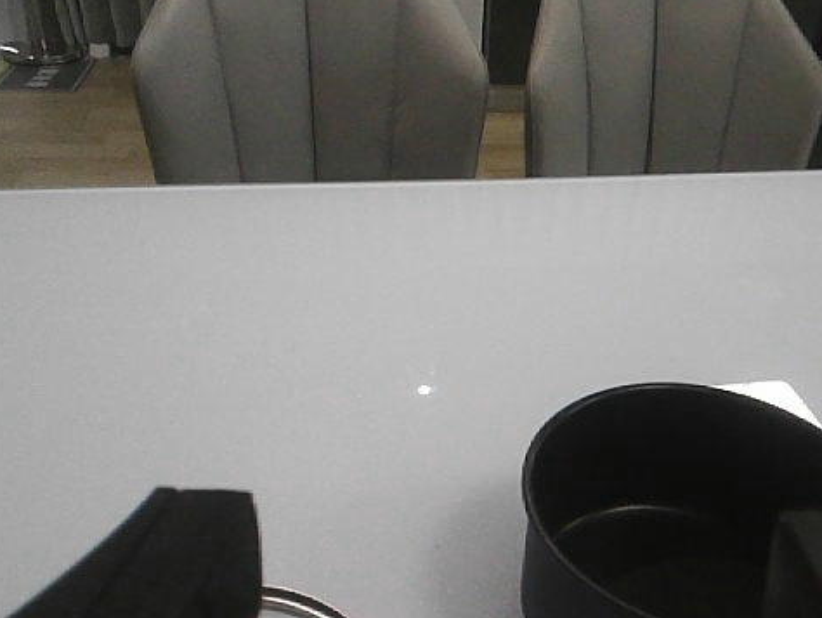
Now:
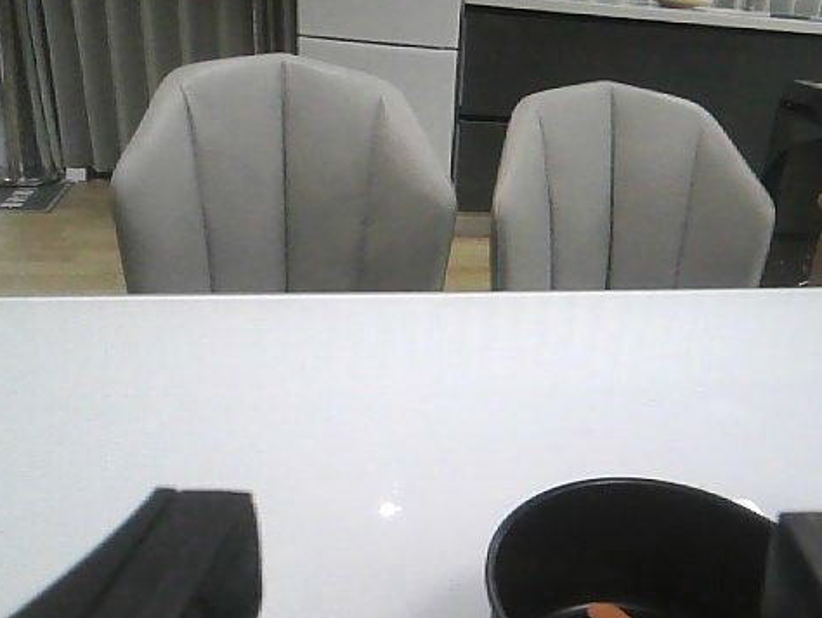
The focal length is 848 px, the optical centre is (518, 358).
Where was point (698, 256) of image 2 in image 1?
[743, 132]
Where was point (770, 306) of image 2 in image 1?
[815, 189]
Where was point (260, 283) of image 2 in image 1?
[289, 169]
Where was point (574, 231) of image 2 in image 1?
[613, 108]
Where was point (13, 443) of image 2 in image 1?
[48, 342]
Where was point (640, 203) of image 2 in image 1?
[683, 76]
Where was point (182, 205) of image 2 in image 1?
[206, 87]
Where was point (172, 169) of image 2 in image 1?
[193, 48]
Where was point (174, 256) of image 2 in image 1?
[200, 141]
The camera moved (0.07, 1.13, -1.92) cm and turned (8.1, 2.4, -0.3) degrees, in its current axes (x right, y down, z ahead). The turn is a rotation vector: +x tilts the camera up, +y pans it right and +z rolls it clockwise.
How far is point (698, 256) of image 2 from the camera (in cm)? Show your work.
Same point in image 1: (743, 132)
Lens distortion: small
With the camera's turn undone = (743, 132) rotated by (-8.1, -2.4, 0.3) degrees = (701, 259)
Disparity in x = 701 - 698 = 3 px, too small to triangulate
Depth by eye ≈ 144.3 cm
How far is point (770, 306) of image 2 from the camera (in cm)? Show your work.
Same point in image 1: (815, 189)
Lens distortion: small
With the camera's turn undone = (815, 189) rotated by (-8.1, -2.4, 0.3) degrees = (771, 314)
Disparity in y = 314 - 306 = 8 px, too small to triangulate
Depth by eye ≈ 99.5 cm
